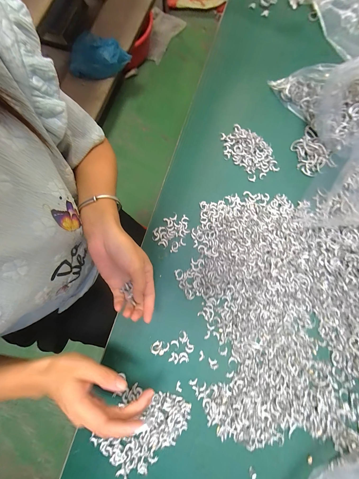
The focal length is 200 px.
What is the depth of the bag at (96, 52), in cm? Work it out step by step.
Edge pixels: (69, 56), (131, 56)
Real span ≈ 29.2 cm
Span in pixels = 131 − 69 = 62 px
Distance = focal length × real span / span in pixels = 200 × 29.2 / 62 = 94.2 cm
